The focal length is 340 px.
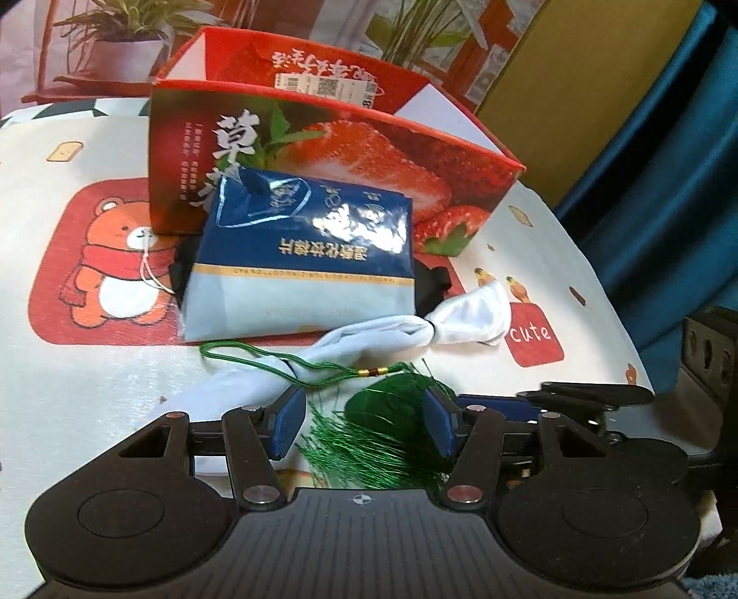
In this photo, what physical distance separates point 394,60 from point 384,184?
17.75 inches

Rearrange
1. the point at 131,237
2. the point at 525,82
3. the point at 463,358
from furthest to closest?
the point at 525,82 → the point at 463,358 → the point at 131,237

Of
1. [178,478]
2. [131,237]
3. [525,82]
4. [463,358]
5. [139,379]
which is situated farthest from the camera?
[525,82]

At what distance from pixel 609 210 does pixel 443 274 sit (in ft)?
1.90

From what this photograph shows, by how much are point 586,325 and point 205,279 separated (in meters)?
0.44

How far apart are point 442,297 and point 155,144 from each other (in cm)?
25.3

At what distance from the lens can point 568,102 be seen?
0.53 m

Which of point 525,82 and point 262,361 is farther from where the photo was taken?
point 525,82

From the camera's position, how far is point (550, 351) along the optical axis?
0.32 meters

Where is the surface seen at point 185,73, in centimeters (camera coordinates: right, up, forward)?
(-14.5, 19.0, 19.6)

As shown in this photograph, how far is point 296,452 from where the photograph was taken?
0.576 feet

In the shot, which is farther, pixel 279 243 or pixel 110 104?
pixel 110 104

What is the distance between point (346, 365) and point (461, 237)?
18.6 cm

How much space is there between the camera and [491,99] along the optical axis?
594 millimetres

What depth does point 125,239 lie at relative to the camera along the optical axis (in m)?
0.21

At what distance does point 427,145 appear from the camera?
0.723 feet

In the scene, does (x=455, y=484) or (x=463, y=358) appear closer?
(x=455, y=484)

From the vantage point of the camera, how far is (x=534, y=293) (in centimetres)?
37.5

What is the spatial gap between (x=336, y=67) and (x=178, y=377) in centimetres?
36.8

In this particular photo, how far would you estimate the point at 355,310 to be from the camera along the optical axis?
22.6 cm

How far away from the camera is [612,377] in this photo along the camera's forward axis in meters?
0.35

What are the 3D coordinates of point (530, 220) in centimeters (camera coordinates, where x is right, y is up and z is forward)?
(27.1, 15.0, 50.5)

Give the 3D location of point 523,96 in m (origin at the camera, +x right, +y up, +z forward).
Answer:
(0.331, 0.454, 0.564)
